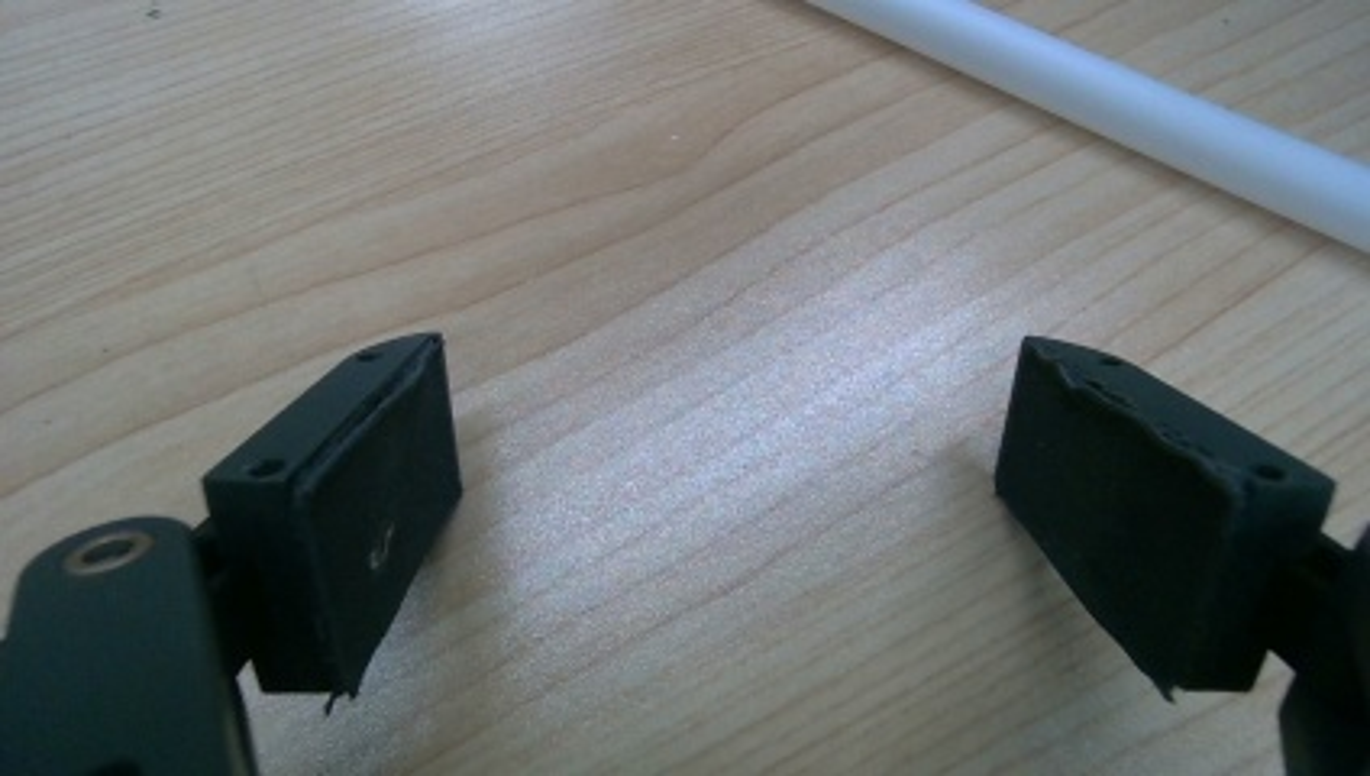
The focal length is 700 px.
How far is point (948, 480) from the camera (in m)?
0.104
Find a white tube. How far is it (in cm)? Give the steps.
Position in the image: (1310, 185)
Edge pixels: (1089, 127), (1117, 65)
Span in the image = √((1117 - 1089)² + (127 - 65)²) = 68 px
Actual span ≈ 1.2 cm
Depth = focal length · actual span / span in the image = 700 · 1.2 / 68 = 12.4 cm
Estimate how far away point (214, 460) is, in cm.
10.4
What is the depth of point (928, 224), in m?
0.124
